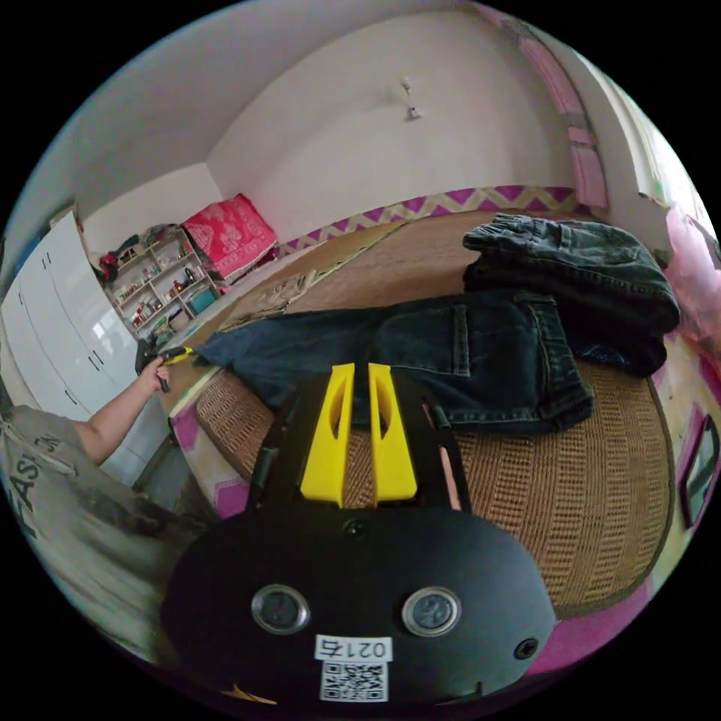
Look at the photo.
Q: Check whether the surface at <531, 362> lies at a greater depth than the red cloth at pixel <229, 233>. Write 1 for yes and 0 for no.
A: 0
